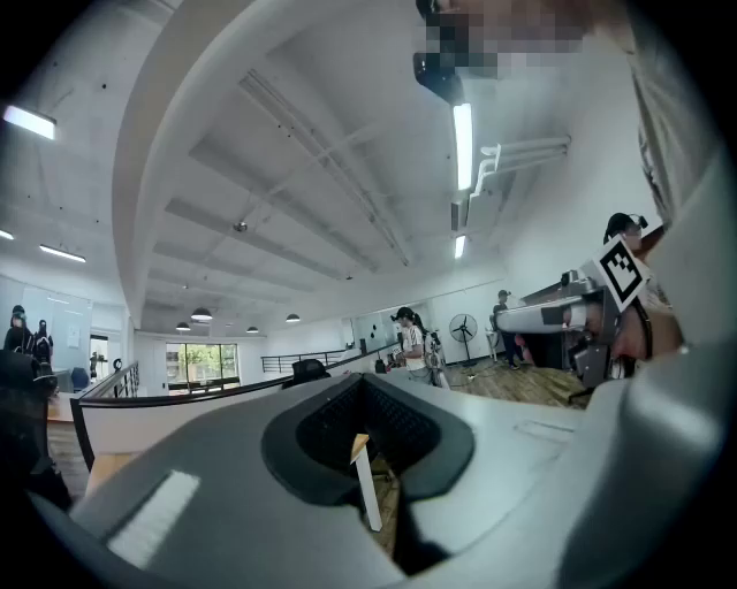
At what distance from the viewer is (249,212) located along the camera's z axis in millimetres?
2611

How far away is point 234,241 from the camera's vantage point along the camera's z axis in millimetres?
3409

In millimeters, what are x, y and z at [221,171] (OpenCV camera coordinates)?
(-1967, -1652, 1702)

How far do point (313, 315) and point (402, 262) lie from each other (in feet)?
12.597

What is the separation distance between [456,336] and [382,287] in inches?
112.49

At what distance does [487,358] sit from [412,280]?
3393mm

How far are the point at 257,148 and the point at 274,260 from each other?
10.874 feet

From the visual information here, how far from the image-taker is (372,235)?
13.867 ft

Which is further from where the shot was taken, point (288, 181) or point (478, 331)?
point (478, 331)

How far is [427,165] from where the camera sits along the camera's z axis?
224.2cm

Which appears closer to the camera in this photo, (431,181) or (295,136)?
(295,136)

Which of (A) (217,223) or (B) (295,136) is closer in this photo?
(B) (295,136)

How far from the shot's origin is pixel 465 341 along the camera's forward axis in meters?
4.473

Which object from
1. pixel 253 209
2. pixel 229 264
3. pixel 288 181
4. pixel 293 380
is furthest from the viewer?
pixel 229 264

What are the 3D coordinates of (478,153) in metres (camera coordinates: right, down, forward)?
(1.346, -1.630, 1.506)

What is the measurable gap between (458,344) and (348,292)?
4.083 m

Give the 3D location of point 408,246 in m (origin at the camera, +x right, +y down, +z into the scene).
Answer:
(1.251, -1.274, 4.785)

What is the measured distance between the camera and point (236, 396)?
3.007 feet

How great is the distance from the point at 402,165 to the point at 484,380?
419.9 centimetres

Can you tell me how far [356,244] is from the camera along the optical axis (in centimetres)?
462.6

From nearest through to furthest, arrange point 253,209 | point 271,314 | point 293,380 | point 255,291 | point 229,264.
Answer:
point 293,380 < point 253,209 < point 229,264 < point 255,291 < point 271,314

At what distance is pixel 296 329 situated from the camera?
21.481ft

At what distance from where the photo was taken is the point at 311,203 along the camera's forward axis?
2939 millimetres
